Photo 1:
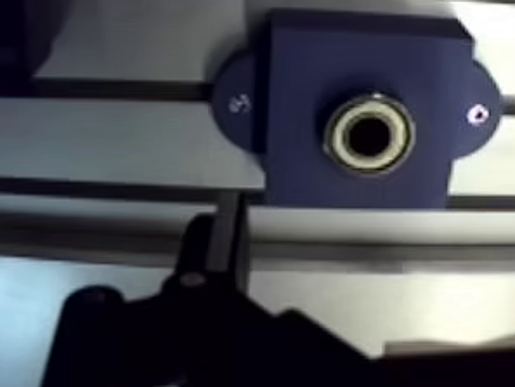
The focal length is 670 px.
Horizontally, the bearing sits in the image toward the right.
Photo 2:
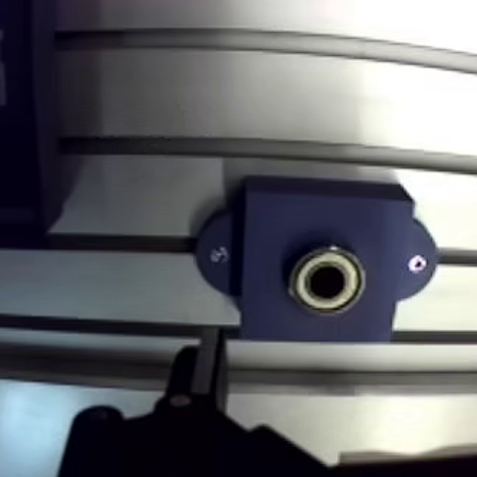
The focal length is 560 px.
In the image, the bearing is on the right.
